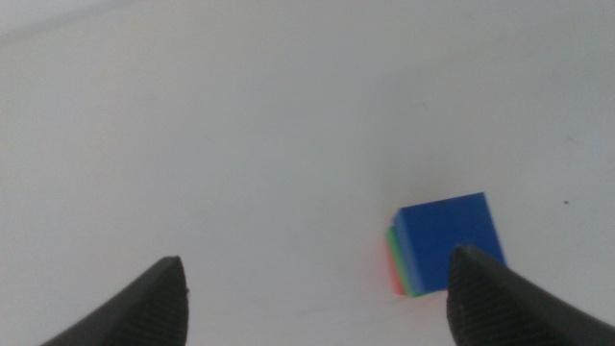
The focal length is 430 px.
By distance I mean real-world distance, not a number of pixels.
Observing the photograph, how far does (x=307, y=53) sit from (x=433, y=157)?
0.549ft

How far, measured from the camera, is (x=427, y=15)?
45.4 centimetres

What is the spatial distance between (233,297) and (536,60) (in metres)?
0.372

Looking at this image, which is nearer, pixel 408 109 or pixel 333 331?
pixel 333 331

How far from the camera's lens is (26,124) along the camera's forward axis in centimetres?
45.8

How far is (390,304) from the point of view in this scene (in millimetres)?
385

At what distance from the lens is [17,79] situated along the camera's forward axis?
1.549ft

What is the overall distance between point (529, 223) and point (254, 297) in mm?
258

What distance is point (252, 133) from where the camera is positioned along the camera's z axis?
17.25 inches

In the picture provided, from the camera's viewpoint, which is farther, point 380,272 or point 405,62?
point 405,62

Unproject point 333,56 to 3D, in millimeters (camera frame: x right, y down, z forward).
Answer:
(28, -121, 452)

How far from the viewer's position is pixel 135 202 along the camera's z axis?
16.89 inches

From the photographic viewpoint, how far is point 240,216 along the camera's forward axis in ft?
1.371

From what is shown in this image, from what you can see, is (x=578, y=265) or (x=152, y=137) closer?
(x=578, y=265)

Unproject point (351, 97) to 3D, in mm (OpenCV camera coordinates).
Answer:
(45, -76, 439)

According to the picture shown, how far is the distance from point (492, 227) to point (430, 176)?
164 mm

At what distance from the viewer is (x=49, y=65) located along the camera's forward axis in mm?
473

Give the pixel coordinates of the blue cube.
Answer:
(450,234)
